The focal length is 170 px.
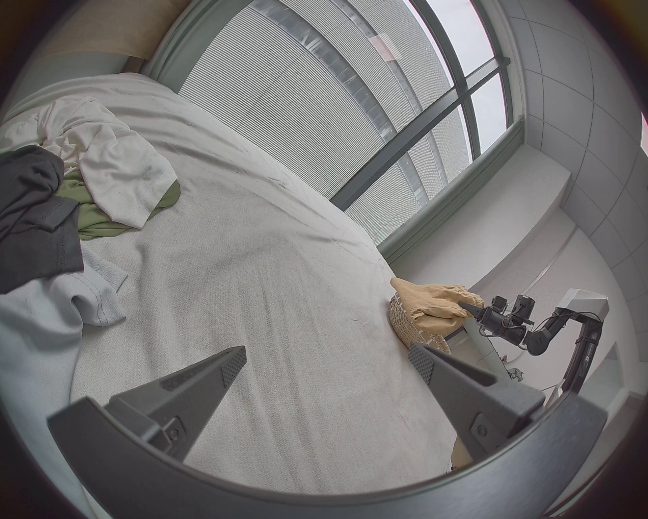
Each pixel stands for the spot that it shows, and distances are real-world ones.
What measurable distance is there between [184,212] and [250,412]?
0.266 m

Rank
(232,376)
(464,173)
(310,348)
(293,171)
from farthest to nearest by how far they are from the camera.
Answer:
(464,173) > (293,171) > (310,348) > (232,376)

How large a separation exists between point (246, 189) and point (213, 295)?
30.7 centimetres

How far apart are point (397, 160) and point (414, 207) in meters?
0.603

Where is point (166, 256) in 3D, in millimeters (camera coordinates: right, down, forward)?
(-177, -4, 155)

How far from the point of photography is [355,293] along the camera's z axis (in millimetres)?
462

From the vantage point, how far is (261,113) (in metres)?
0.817

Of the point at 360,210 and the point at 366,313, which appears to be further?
the point at 360,210

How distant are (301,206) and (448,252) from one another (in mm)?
1806

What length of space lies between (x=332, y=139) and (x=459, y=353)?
2.715 meters

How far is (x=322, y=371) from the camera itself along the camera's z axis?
21.8cm

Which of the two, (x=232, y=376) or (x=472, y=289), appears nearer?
(x=232, y=376)

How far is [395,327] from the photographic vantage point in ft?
1.557

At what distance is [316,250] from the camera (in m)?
0.457

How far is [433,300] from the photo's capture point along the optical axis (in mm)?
439

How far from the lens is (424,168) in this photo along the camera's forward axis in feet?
4.408

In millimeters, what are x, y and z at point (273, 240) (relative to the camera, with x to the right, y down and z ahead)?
(-100, -38, 339)

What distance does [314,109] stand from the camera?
2.933 feet

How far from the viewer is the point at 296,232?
1.434 ft

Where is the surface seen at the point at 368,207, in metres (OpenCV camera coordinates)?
(0.388, -0.458, 1.481)

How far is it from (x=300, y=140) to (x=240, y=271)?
1.123 meters

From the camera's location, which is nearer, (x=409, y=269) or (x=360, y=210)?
(x=360, y=210)

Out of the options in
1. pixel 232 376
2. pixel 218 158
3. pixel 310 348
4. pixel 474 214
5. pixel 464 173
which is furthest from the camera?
pixel 474 214
